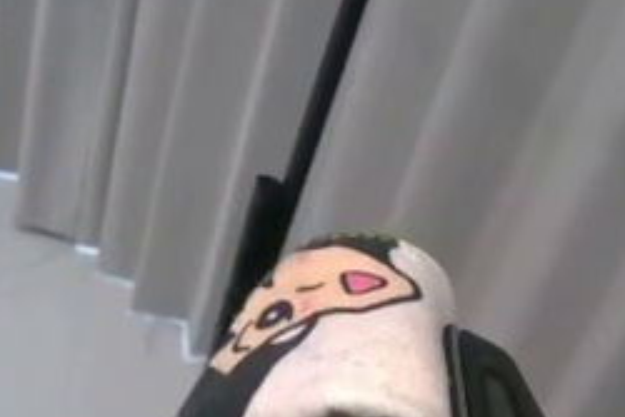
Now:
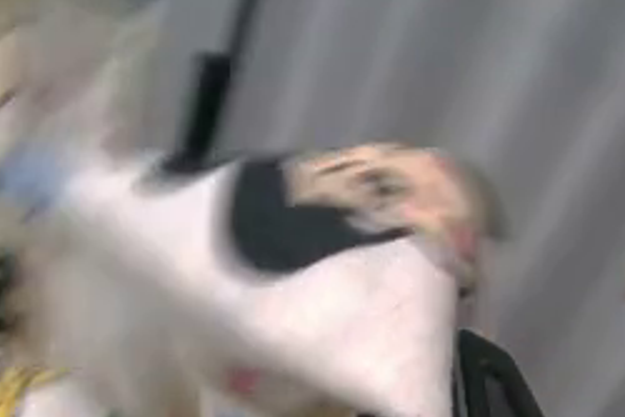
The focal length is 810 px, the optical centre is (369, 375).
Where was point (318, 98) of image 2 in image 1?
[347, 210]
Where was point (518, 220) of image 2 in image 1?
[584, 334]
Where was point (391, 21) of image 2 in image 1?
[428, 128]
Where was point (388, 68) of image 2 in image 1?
[426, 177]
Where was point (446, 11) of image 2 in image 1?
[490, 115]
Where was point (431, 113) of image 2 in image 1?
[477, 222]
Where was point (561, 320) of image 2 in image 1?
out of view
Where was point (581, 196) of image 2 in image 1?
out of view
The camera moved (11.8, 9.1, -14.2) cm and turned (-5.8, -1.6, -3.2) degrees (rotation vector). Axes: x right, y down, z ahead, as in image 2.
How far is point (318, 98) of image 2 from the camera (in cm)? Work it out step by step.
In image 1: (347, 210)
Lens distortion: small
Without the rotation = (347, 210) rotated by (5.8, 1.6, 3.2) degrees = (381, 122)
Parallax in x = 381 - 318 = 63 px
Pixels from centre = 381 - 369 = 12 px
Depth = (focal length * move right - pixels from centre * move ahead) / parallax = (810 * 11.8 - 12 * (-14.2)) / 63 = (9558 - (-170.4)) / 63 = 9728.4 / 63 = 154.4 cm
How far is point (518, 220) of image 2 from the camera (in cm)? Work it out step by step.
In image 1: (584, 334)
Lens distortion: small
Without the rotation = (584, 334) rotated by (5.8, 1.6, 3.2) degrees = (615, 263)
Parallax in x = 615 - 518 = 97 px
Pixels from centre = 615 - 369 = 246 px
Depth = (focal length * move right - pixels from centre * move ahead) / parallax = (810 * 11.8 - 246 * (-14.2)) / 97 = (9558 - (-3493.2)) / 97 = 13051.2 / 97 = 134.5 cm
